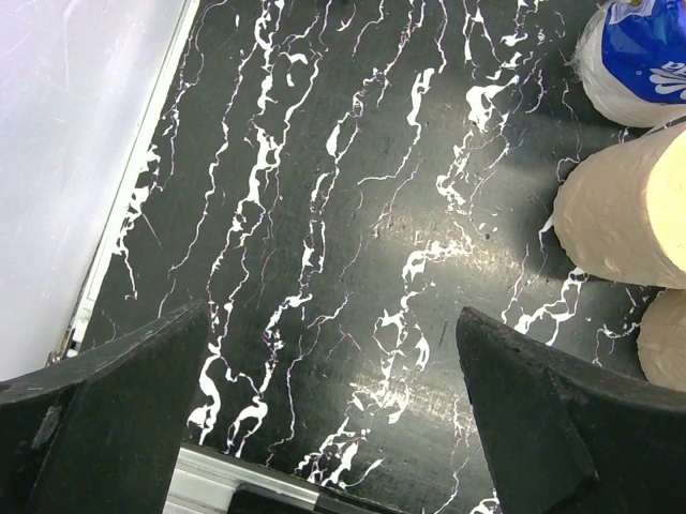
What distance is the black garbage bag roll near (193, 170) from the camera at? Black garbage bag roll not visible.
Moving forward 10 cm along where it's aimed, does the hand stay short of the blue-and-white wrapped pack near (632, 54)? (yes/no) Yes.
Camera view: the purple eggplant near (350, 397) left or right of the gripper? Not in view.
